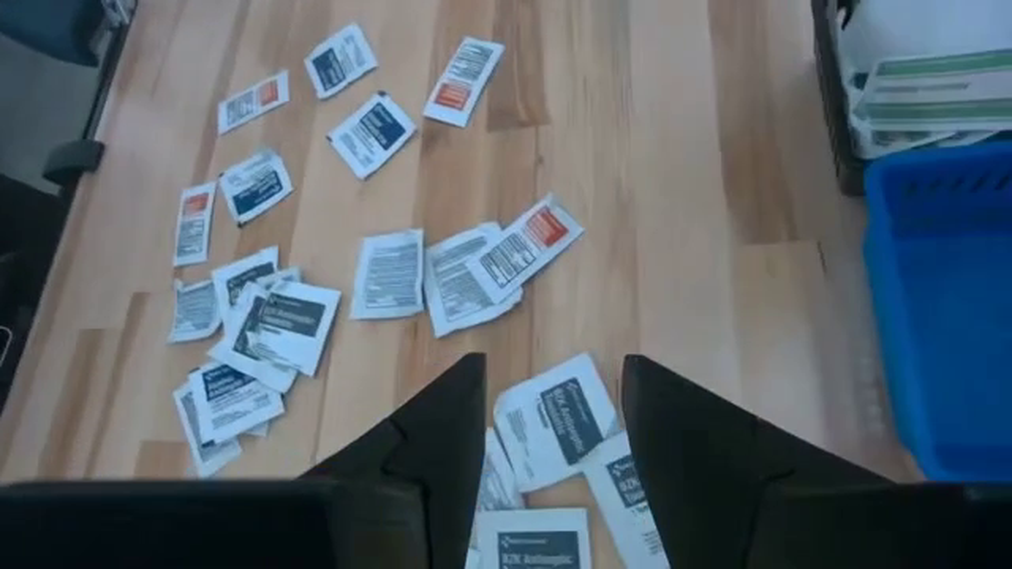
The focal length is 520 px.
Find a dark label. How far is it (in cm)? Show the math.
Pixel: (566, 410)
Opposite edges: (557, 386), (586, 453)
Apparent span = sqrt((586 - 557)**2 + (453 - 386)**2) = 73 px
Physical span ~ 3.3 cm
Depth = focal length * physical span / apparent span = 520 * 3.3 / 73 = 23.5 cm
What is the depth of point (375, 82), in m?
0.355
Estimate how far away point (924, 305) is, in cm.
21.2
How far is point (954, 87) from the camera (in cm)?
19.4
